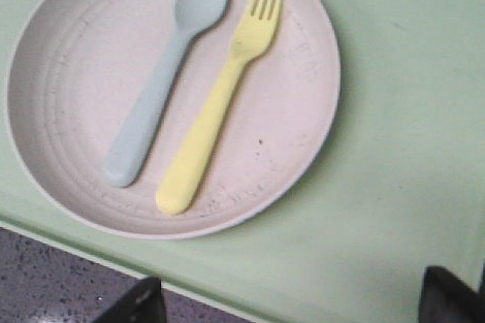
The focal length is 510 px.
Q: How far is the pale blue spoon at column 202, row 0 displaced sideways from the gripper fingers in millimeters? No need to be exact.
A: I'd say 62 mm to the left.
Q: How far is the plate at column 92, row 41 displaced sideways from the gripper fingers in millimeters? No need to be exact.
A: I'd say 134 mm to the left.
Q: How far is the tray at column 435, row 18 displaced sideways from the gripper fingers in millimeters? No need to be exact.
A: I'd say 90 mm to the right.
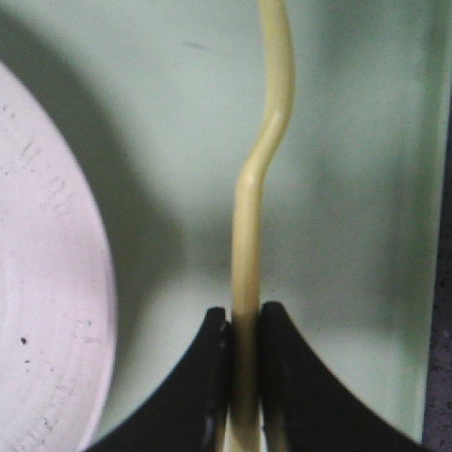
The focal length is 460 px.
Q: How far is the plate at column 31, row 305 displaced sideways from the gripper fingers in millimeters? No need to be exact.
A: I'd say 78 mm to the left.
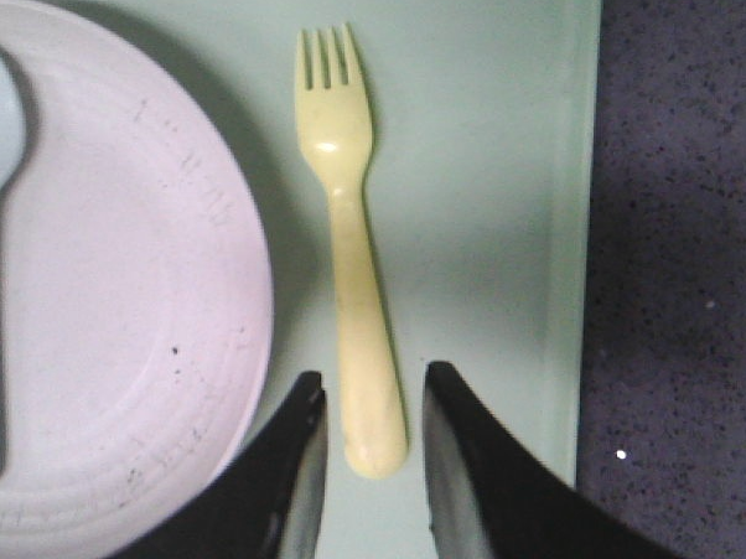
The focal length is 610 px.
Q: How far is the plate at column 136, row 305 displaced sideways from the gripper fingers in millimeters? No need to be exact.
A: I'd say 87 mm to the left.
